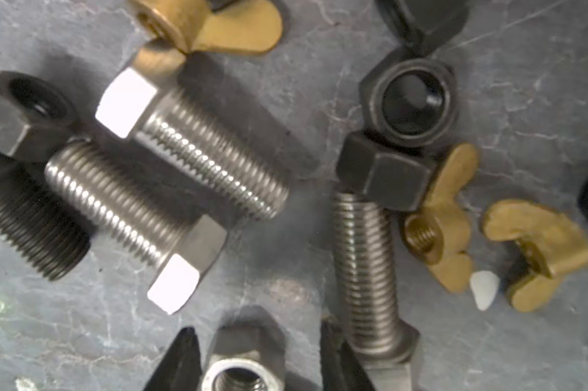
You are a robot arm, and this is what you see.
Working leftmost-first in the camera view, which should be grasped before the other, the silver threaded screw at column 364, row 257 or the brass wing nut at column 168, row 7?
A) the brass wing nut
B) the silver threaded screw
A)

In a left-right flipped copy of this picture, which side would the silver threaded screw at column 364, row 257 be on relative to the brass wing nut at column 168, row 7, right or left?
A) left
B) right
A)

